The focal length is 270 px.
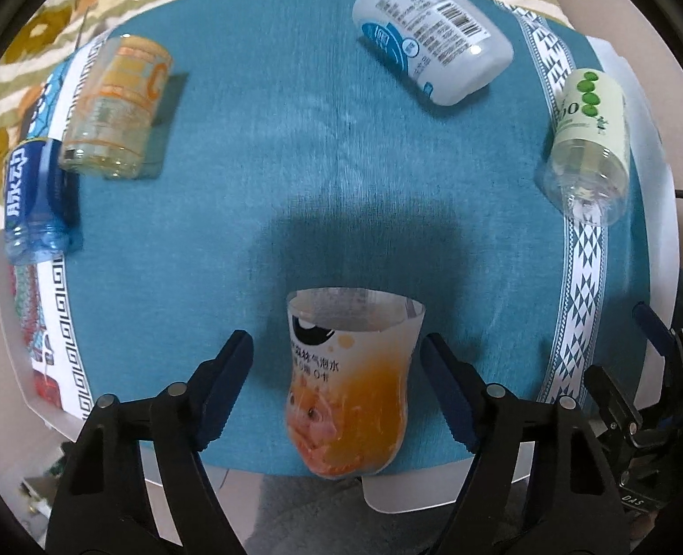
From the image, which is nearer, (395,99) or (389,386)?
(389,386)

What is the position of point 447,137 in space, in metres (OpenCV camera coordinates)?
(0.064, -0.082, 0.139)

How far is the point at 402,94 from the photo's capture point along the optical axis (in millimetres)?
135

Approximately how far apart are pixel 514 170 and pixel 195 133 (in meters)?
0.205

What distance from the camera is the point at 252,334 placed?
0.491 ft

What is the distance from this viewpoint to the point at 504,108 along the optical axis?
0.448 feet

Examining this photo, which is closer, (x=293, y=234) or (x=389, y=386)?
(x=389, y=386)

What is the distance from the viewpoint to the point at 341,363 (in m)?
0.093

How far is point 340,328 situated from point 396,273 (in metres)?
0.068

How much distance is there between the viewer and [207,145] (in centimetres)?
13.4

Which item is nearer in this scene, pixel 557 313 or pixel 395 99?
pixel 395 99

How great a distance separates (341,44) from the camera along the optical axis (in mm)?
127

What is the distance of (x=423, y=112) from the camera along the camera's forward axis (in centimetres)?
13.6

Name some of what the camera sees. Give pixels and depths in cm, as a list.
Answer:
- orange cut-bottle cup (347,391): 9.5 cm
- teal cloth (331,170): 14.0 cm

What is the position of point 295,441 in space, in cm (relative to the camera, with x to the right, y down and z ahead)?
(-2.0, 7.5, 10.7)

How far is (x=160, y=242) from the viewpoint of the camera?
140 mm

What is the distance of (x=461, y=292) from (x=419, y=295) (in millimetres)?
27

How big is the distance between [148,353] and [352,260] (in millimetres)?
153
